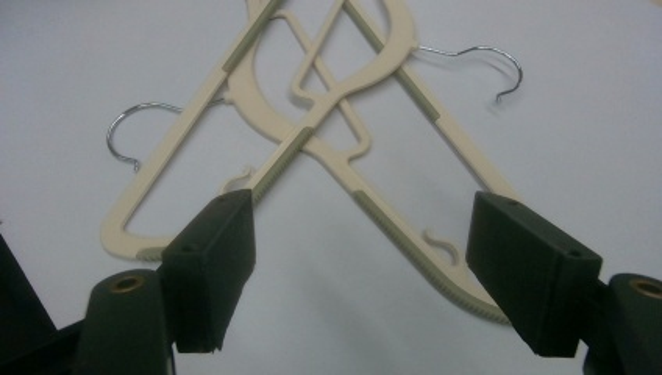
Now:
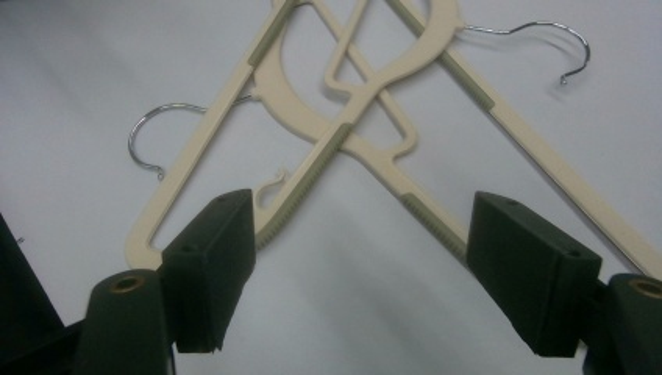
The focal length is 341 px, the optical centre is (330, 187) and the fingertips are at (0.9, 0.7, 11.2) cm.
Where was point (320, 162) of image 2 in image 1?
[282, 161]
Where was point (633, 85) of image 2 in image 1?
[556, 105]
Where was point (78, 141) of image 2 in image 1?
[58, 134]
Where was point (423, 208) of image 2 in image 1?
[373, 205]
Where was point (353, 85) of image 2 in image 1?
[317, 93]
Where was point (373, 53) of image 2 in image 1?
[337, 66]
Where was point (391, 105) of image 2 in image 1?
[349, 112]
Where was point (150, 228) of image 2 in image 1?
[125, 214]
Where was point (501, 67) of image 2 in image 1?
[448, 84]
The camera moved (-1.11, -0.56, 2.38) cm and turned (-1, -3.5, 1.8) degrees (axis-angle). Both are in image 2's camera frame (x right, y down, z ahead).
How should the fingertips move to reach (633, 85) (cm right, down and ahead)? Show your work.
In image 1: (556, 105)
Lens distortion: small
With the camera's turn undone = (556, 105) rotated by (1, 3.5, -1.8) degrees = (585, 87)
Shift in x = 585 - 633 = -48 px
Pixels from centre = 585 - 330 = 255 px
Depth = (focal length · move right - pixels from centre · move ahead) / shift = (341 · (-1.11) - 255 · 2.38) / (-48) = (-378.51 - 606.9) / (-48) = -985.41 / (-48) = 20.5 cm
Right of the camera ≈ 18.4 cm
Down from the camera ≈ -6.2 cm
From the fingertips = (right, down, depth) - fingertips = (18.4, -6.2, 20.5) - (0.9, 0.7, 11.2) = (17.5, -6.9, 9.3) cm
Between the fingers? no
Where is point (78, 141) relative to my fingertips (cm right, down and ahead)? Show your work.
In image 1: (58, 134)
Lens distortion: small
With the camera's turn undone = (58, 134) rotated by (1, 3.5, -1.8) degrees = (88, 138)
Shift in x = 88 - 78 = 10 px
Pixels from centre = 88 - 330 = -242 px
Depth = (focal length · move right - pixels from centre · move ahead) / shift = (341 · (-1.11) - (-242) · 2.38) / 10 = (-378.51 - (-575.96)) / 10 = 197.45 / 10 = 19.7 cm
Right of the camera = (x - centre x) · depth / focal length = (78 - 330) · 19.7 / 341 = -14.6 cm
Down from the camera = (y - centre y) · depth / focal length = (141 - 187) · 19.7 / 341 = -2.7 cm
From the fingertips = (right, down, depth) - fingertips = (-14.6, -2.7, 19.7) - (0.9, 0.7, 11.2) = (-15.5, -3.4, 8.5) cm
Between the fingers? no
